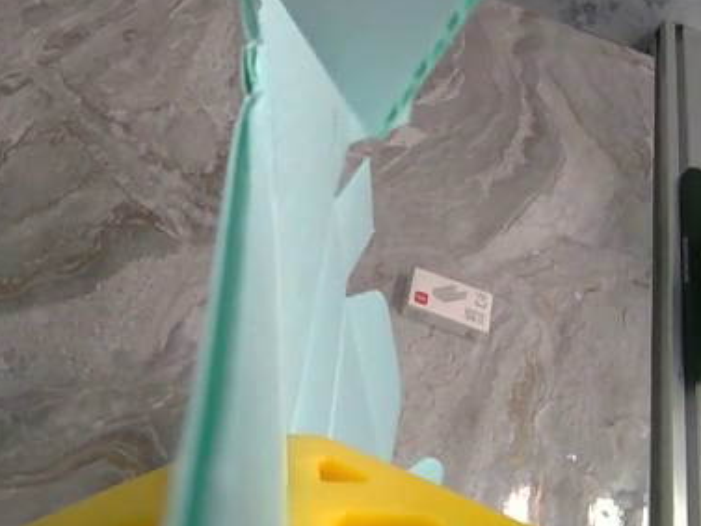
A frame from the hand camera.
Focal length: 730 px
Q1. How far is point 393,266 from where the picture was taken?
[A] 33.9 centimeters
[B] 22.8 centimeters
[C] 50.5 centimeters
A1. [C] 50.5 centimeters

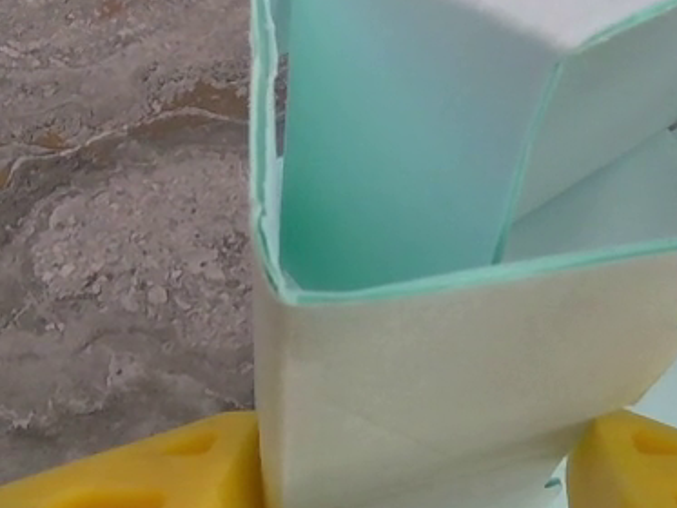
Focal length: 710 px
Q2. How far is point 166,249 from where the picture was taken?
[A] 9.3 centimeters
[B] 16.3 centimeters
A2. [B] 16.3 centimeters

